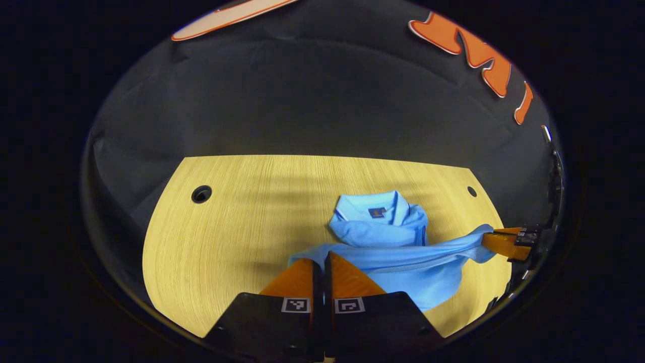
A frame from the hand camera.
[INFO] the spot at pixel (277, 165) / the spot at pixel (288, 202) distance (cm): 13.2
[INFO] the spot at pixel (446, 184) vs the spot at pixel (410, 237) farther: spot at pixel (446, 184)
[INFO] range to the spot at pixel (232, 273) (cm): 21.2
